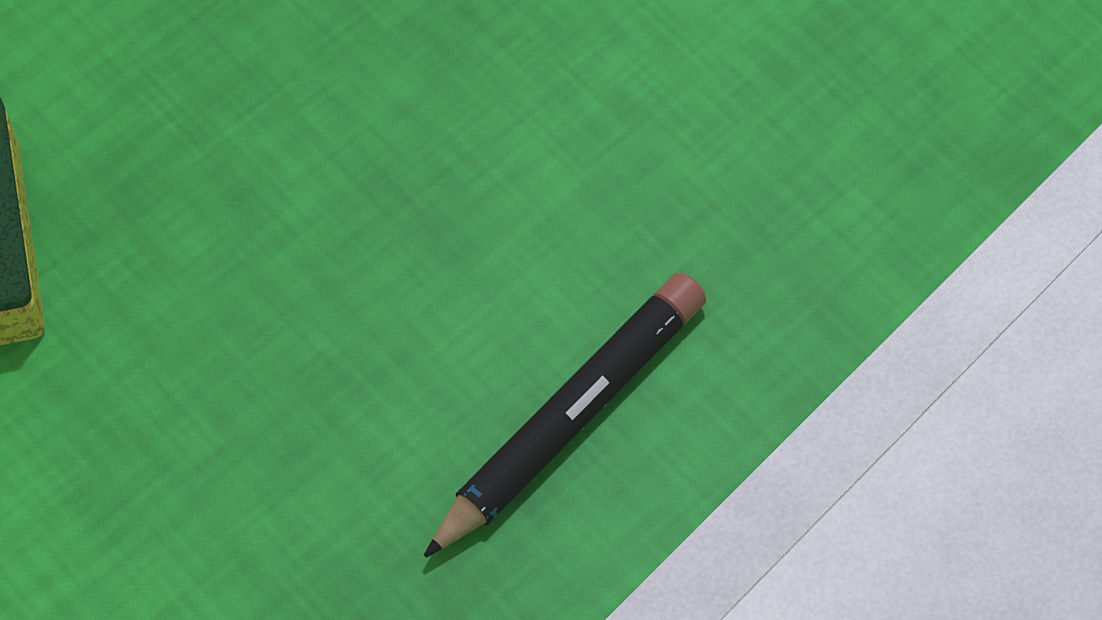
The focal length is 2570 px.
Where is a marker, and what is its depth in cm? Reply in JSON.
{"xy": [570, 409], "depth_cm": 69.6}
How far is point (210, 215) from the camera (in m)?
0.736
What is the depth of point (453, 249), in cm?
73.1
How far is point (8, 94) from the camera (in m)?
0.754
